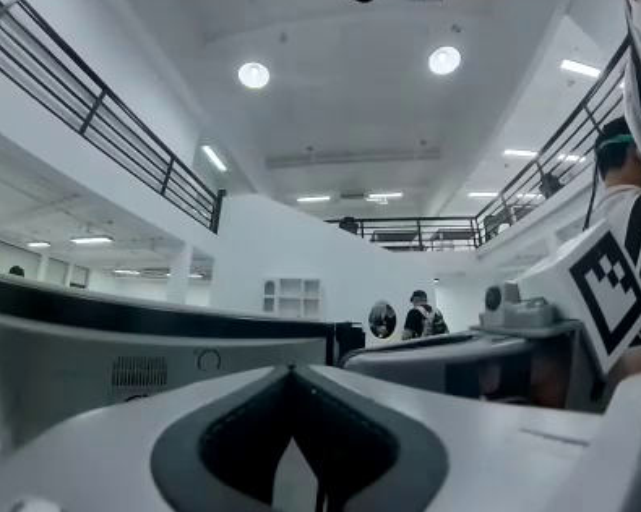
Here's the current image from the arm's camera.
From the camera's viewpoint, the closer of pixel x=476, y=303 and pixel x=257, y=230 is pixel x=257, y=230.
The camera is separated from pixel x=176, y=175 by 3.64 meters.
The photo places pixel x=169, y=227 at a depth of 3.29 meters.
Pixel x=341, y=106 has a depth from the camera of 5.12 meters.
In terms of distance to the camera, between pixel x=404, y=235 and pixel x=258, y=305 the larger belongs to pixel x=404, y=235.
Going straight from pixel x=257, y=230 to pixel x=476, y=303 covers 5.71 meters.
